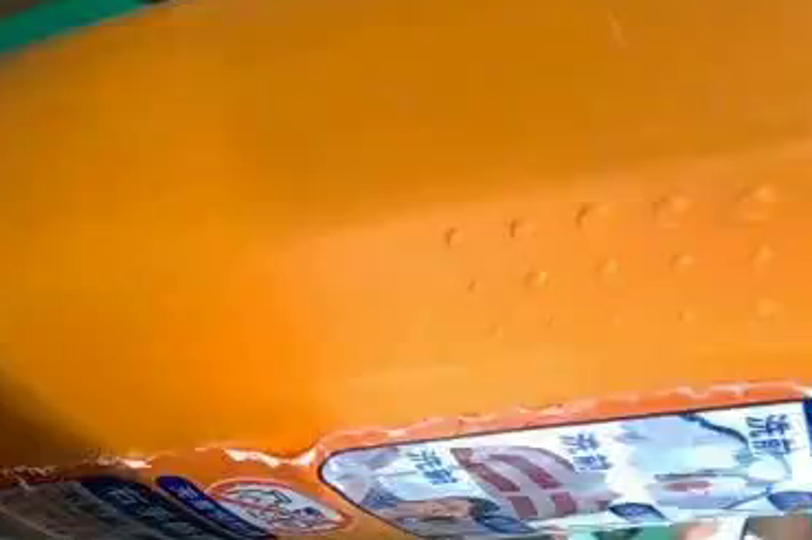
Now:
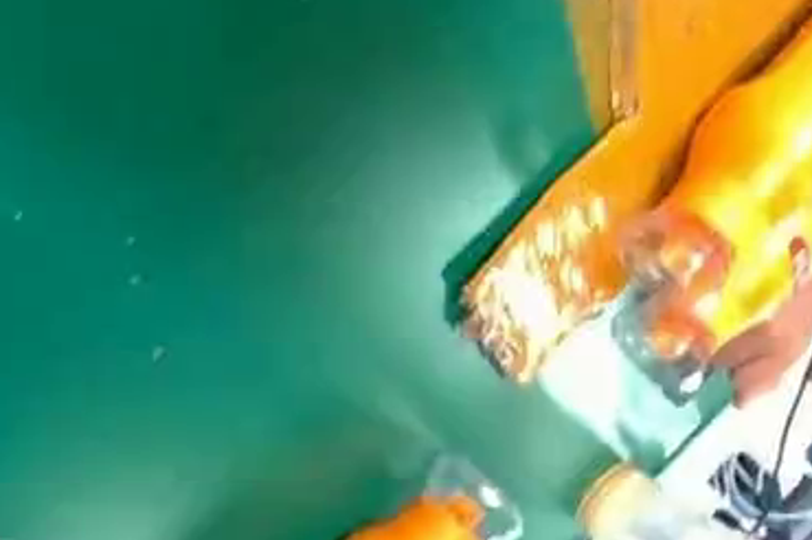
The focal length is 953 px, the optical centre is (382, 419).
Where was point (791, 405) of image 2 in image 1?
out of view
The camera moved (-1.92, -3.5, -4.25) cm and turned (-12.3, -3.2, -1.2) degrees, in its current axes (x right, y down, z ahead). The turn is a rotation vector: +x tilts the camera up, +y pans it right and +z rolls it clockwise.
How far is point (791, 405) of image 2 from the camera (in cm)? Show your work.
Same point in image 1: out of view, so can't triangulate
Estimated depth: about 88.4 cm
